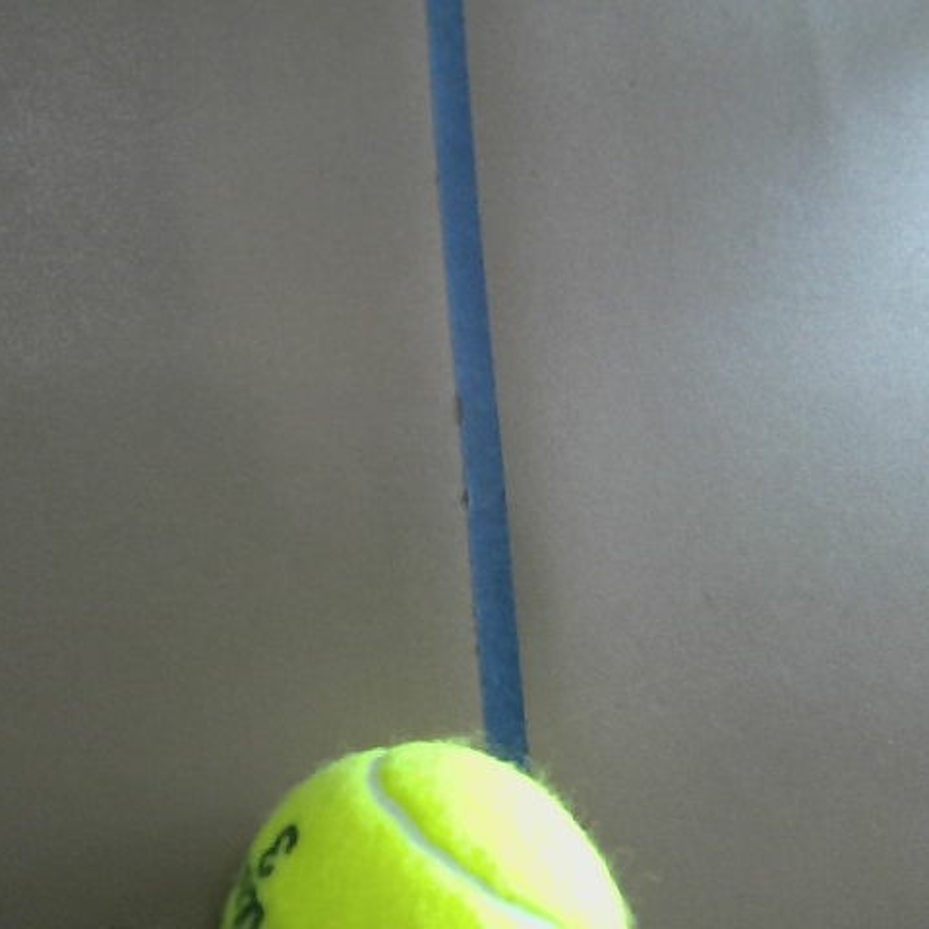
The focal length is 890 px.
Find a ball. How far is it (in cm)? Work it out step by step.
Position in the image: (419, 833)
Opposite edges: (258, 835), (585, 835)
Size in pixels = 585 - 258 = 327 px
Actual size ≈ 5.1 cm
Depth = focal length × actual size / size in pixels = 890 × 5.1 / 327 = 13.9 cm
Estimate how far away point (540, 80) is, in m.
0.225
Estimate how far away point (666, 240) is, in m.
0.230
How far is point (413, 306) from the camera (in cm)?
20.6
